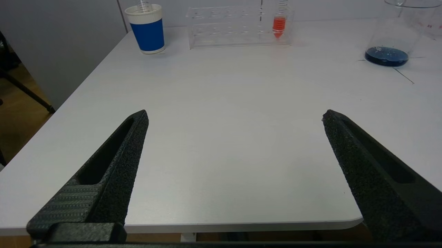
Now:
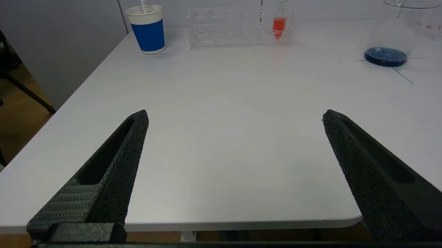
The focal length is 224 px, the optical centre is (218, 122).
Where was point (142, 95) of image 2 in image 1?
[142, 95]
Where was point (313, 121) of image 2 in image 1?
[312, 121]
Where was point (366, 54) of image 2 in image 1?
[367, 54]
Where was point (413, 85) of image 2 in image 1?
[414, 85]
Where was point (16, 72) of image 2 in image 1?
[15, 72]
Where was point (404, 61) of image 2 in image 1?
[405, 61]
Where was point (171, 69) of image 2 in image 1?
[171, 69]
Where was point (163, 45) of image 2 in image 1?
[162, 45]
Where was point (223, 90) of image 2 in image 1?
[223, 90]
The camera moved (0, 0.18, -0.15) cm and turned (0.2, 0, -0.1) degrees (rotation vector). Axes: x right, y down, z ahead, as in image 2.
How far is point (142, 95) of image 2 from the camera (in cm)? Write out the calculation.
Same point in image 1: (142, 95)
Lens distortion: small
Without the rotation = (142, 95) rotated by (-0.2, 0, 0.1) degrees = (142, 96)
Parallax in y = 96 - 95 = 1 px, too small to triangulate
Estimated depth ≈ 39.8 cm
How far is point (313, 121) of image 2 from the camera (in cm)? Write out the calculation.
Same point in image 1: (312, 121)
Lens distortion: small
Without the rotation = (312, 121) rotated by (-0.2, 0, 0.1) degrees = (312, 122)
Parallax in x = 312 - 313 = -1 px, too small to triangulate
Estimated depth ≈ 31.9 cm
